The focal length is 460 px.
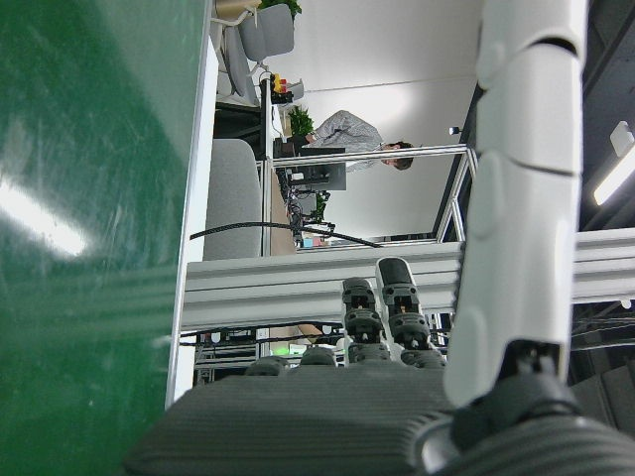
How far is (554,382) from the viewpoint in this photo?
0.197ft

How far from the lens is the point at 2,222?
139 millimetres

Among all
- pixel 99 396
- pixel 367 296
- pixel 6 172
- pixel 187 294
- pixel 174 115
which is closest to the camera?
pixel 6 172

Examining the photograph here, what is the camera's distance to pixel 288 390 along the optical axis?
89mm

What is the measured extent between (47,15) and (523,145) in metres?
0.184

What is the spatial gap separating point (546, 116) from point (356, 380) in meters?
0.058

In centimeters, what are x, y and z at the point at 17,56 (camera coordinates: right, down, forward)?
(-10.0, -6.1, 15.1)

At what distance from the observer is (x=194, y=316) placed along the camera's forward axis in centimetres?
43.1

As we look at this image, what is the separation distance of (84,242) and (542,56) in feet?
0.568

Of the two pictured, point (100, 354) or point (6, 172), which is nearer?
point (6, 172)

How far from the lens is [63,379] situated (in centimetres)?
16.2

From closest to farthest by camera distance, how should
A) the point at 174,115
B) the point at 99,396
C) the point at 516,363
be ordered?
1. the point at 516,363
2. the point at 99,396
3. the point at 174,115

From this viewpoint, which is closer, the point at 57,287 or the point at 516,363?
the point at 516,363

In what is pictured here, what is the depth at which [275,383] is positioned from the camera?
0.302 feet

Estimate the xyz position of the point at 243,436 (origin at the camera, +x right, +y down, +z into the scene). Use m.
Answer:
(-0.013, 0.033, 0.078)

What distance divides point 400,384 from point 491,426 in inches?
1.07

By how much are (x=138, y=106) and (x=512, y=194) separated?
234mm

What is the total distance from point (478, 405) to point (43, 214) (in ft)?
0.503

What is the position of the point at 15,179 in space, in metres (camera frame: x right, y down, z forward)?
(-0.096, -0.020, 0.146)

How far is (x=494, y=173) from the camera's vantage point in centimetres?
6.7

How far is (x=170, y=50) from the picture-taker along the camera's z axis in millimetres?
315

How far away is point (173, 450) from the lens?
0.076m

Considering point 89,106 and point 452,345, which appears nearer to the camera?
point 452,345
